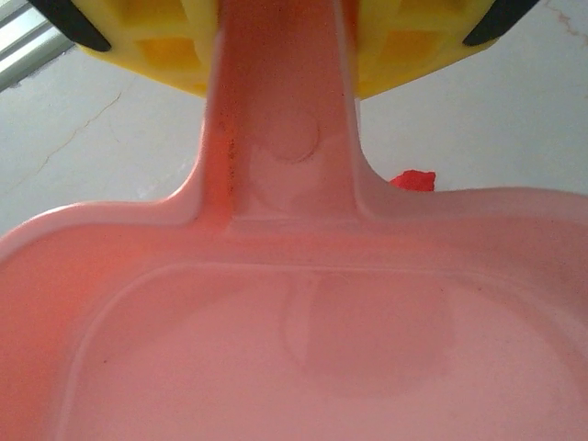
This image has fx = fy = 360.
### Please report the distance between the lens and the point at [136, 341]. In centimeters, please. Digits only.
8.8

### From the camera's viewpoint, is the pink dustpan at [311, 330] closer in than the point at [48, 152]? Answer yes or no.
Yes.

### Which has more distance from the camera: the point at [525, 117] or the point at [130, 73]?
point at [130, 73]

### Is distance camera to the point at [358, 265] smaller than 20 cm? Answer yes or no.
Yes.

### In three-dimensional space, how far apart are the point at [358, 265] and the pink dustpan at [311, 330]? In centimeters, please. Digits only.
1.9

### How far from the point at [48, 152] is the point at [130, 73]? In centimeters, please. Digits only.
9.5

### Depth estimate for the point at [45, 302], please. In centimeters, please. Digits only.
7.7

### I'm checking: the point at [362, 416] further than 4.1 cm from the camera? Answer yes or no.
Yes.

